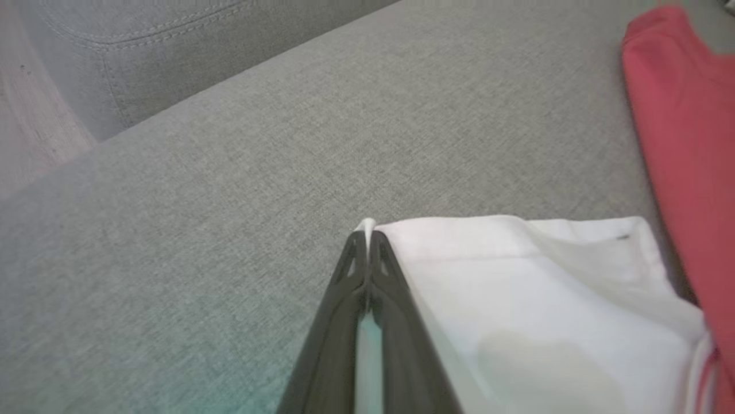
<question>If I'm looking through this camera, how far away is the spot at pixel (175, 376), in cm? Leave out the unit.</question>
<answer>9.1</answer>
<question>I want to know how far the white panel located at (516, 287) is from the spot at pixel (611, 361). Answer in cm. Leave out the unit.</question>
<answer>3.8</answer>
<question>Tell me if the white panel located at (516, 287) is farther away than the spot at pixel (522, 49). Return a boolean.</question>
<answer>False</answer>
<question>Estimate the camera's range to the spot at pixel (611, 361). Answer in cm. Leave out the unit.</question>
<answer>9.0</answer>
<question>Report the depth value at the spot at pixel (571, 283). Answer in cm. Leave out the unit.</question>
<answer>10.1</answer>
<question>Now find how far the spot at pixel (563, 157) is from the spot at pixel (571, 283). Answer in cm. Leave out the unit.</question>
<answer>7.0</answer>
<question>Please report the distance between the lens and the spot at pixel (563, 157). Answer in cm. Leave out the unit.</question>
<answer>13.8</answer>
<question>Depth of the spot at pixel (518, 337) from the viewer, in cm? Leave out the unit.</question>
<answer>9.4</answer>
